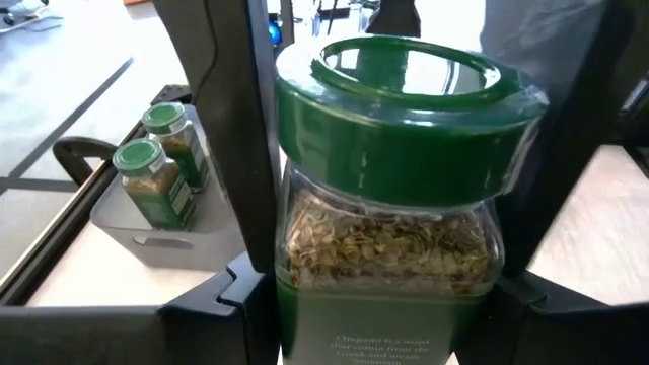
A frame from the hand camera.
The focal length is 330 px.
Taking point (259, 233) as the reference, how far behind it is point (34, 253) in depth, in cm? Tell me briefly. Depth difference is 28.2 cm.
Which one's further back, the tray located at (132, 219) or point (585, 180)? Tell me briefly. Point (585, 180), it's more distant.
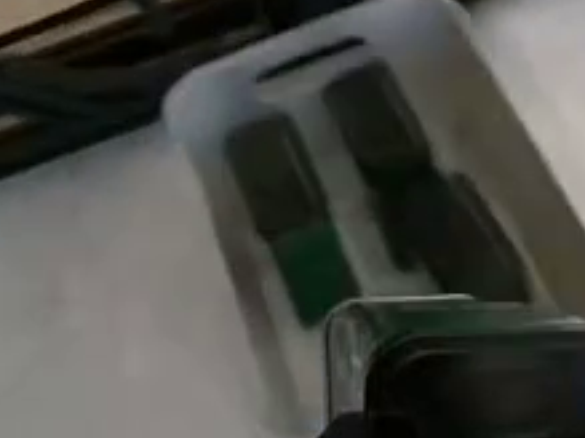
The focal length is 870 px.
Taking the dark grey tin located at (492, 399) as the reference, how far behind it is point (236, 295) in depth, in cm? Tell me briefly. Depth difference is 36.9 cm.
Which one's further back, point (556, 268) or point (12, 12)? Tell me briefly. Point (12, 12), it's more distant.
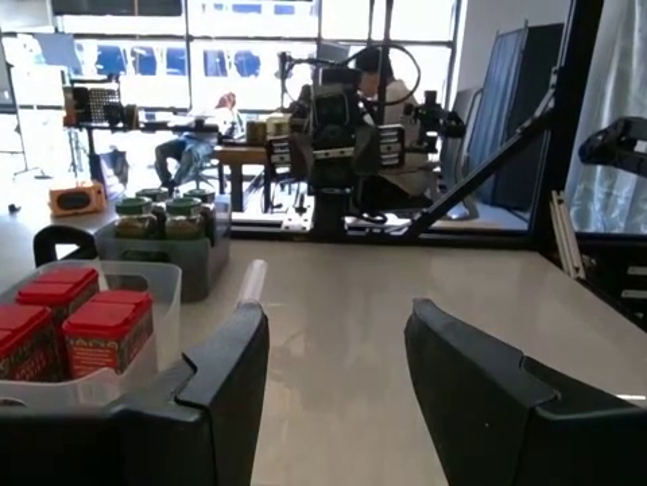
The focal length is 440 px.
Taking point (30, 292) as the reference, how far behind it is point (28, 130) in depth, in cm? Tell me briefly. Depth difference is 297.7 cm.
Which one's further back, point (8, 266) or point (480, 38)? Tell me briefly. Point (480, 38), it's more distant.
